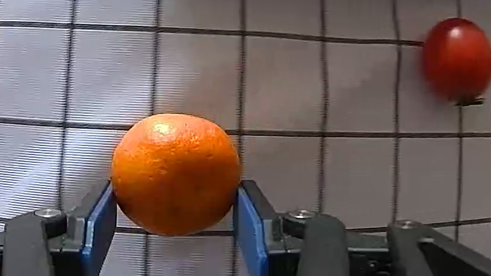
Prompt: If my eyes are on the red tomato at pixel x=455, y=50 and I'm where the camera is, should I glance right or left to spot the orange at pixel x=175, y=164?
Response: Left

Prompt: From the viewpoint of someone looking out from the camera, is the red tomato at pixel x=455, y=50 on their right or left?
Response: Right

